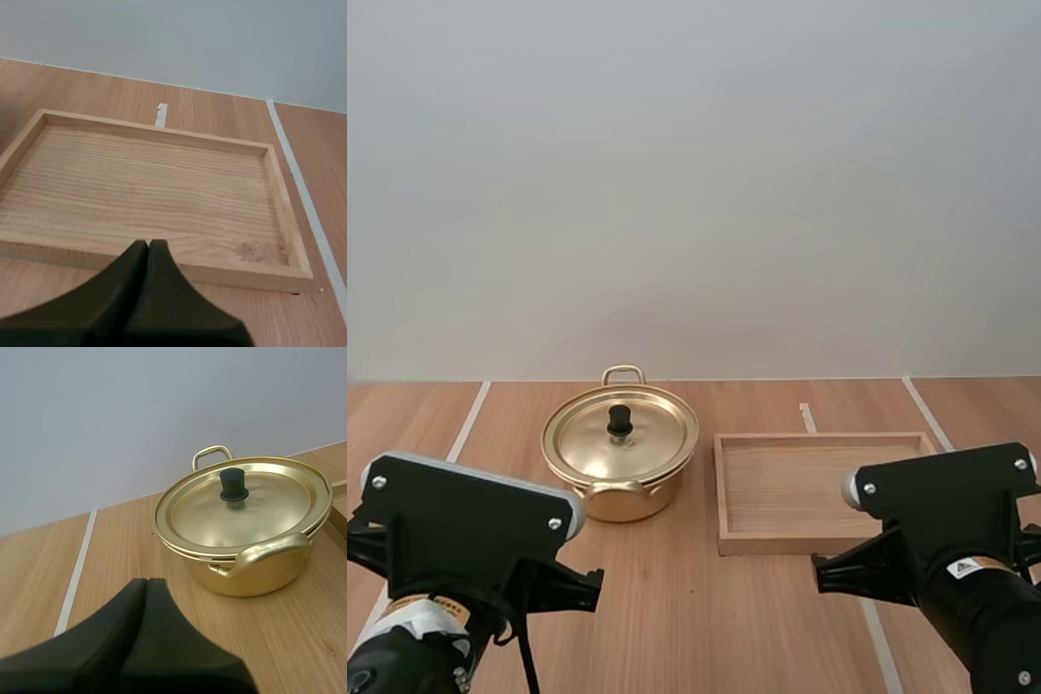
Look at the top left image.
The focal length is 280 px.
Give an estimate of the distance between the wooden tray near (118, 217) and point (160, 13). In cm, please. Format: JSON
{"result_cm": 27.7}
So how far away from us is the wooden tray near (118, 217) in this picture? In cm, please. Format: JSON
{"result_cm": 23.3}
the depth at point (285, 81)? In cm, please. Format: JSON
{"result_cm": 41.5}
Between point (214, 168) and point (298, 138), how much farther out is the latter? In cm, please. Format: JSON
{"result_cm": 8.1}
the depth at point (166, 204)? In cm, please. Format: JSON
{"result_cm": 25.0}
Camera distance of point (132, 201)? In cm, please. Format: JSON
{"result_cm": 24.7}
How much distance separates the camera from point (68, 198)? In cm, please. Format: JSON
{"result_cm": 24.0}
